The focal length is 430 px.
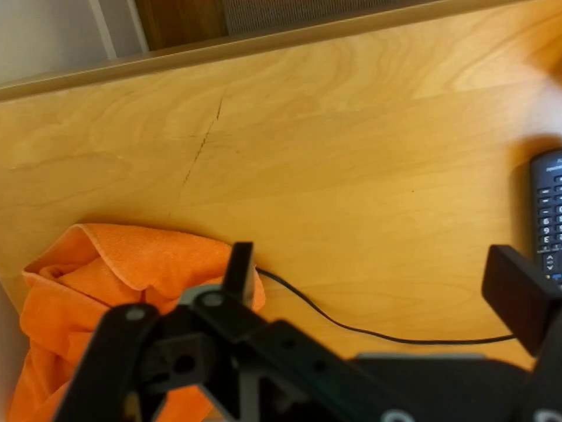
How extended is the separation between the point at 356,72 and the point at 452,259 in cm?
23.2

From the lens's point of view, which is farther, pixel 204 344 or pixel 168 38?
pixel 168 38

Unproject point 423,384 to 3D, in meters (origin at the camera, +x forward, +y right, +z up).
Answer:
(0.087, 0.029, -0.035)

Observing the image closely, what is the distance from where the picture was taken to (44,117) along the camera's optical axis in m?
0.45

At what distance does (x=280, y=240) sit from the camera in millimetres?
487

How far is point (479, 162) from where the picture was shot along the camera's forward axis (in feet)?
1.39

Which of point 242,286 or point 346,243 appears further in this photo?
point 346,243

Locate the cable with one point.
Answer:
(436, 342)

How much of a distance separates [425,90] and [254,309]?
28.2 cm

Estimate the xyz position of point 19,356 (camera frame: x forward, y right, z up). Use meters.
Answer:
(0.603, -0.364, -0.202)

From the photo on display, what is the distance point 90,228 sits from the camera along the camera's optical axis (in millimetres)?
478

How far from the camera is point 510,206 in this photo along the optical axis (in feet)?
1.45

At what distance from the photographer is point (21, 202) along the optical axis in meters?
0.50

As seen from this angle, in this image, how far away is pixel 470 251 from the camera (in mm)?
469

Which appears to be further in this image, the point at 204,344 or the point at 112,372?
the point at 204,344

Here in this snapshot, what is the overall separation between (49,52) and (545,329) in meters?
0.81

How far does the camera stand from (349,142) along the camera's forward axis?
429mm

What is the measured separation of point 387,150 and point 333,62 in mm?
102
